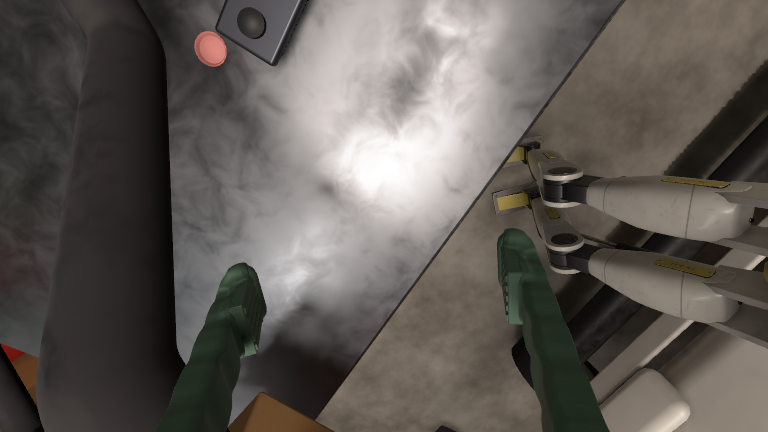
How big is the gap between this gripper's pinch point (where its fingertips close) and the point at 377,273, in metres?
0.469

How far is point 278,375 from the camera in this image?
72.0 cm

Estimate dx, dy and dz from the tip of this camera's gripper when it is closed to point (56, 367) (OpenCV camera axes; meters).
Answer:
(-0.179, 0.054, 0.006)

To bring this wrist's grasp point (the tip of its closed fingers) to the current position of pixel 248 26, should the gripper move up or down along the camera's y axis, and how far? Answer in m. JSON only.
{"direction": "up", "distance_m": 0.279}

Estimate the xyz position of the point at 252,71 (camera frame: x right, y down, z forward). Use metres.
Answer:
(-0.208, -0.229, 0.512)

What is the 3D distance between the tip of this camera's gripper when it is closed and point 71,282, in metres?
0.195

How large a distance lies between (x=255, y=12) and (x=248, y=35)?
0.030 m

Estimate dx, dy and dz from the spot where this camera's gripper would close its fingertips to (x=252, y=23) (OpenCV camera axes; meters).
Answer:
(-0.169, -0.282, 0.249)

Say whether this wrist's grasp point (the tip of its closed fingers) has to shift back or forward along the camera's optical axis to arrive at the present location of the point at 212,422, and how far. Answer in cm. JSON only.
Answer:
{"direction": "back", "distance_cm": 7.8}

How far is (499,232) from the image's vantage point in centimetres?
145.4

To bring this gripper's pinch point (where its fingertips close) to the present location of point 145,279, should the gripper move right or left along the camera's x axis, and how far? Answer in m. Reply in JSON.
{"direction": "left", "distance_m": 0.159}

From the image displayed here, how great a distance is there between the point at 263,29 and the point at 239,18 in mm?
32

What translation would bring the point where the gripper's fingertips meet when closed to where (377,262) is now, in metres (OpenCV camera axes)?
(-0.009, 0.060, 0.453)

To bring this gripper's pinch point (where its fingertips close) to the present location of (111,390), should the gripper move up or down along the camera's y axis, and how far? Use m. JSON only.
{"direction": "down", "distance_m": 0.067}

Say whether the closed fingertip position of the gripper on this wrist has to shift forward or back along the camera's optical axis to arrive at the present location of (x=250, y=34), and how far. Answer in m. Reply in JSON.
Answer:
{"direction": "forward", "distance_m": 0.258}

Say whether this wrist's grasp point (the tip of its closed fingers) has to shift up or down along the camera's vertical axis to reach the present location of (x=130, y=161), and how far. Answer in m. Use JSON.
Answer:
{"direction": "up", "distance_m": 0.074}

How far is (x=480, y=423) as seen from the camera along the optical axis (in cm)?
185.2

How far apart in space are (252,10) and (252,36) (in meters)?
0.030

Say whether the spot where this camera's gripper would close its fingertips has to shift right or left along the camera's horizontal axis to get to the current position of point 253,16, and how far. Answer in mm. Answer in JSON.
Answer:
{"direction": "left", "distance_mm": 167}

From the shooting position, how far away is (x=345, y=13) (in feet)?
1.595
